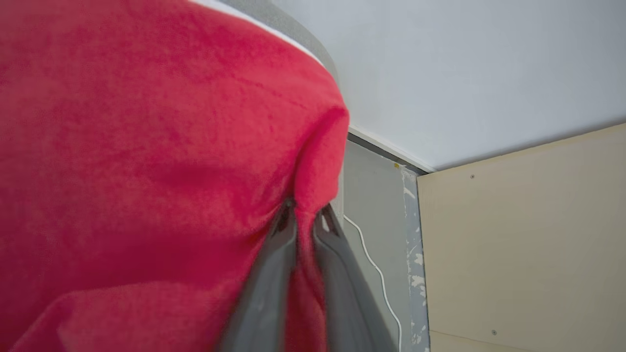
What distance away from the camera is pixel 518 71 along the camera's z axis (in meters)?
0.461

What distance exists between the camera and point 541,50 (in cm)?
41.4

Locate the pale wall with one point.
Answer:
(465, 74)

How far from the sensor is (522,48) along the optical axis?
41.7 cm

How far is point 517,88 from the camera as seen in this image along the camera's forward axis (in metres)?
0.498
